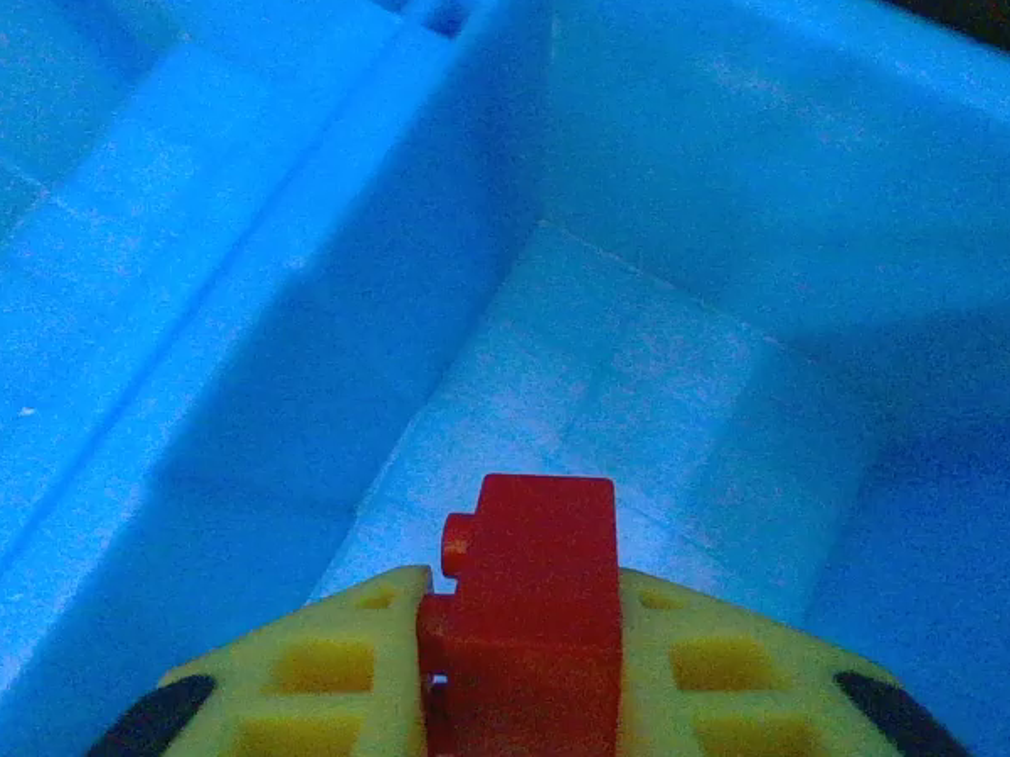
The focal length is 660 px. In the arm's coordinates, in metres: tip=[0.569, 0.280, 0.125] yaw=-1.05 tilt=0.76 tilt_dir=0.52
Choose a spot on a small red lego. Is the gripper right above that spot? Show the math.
Small red lego: at (541, 539)
Where the gripper would land: (520, 604)
Error right in the picture ≈ 0.003 m
Error up in the picture ≈ 0.009 m
Picture right, in the arm's axes = (cos(yaw), sin(yaw)) = (cos(-1.05), sin(-1.05)) = (0.498, -0.867)
Picture up, in the arm's axes = (-sin(yaw), cos(yaw)) = (0.867, 0.498)
Move = error right · picture right + error up · picture up = 0.003 · (0.498, -0.867) + 0.009 · (0.867, 0.498) = (0.009, 0.002) m
New position = tip + move = (0.569, 0.280) + (0.009, 0.002) = (0.578, 0.282) m
Length of the move = √(0.009² + 0.002²) = 0.009 m
Lined up (within 0.02 m)? 0.009 < 0.02, so yes
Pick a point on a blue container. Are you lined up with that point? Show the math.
Blue container: at (645, 387)
Where the gripper would land: (520, 604)
Error right in the picture ≈ 0.039 m
Error up in the picture ≈ 0.057 m
Picture right, in the arm's axes = (cos(yaw), sin(yaw)) = (cos(-1.05), sin(-1.05)) = (0.498, -0.867)
Picture up, in the arm's axes = (-sin(yaw), cos(yaw)) = (0.867, 0.498)
Move = error right · picture right + error up · picture up = 0.039 · (0.498, -0.867) + 0.057 · (0.867, 0.498) = (0.069, -0.005) m
New position = tip + move = (0.569, 0.280) + (0.069, -0.005) = (0.638, 0.275) m
Length of the move = √(0.069² + (-0.005)²) = 0.069 m
Lined up (within 0.02 m)? 0.069 ≥ 0.02, so no
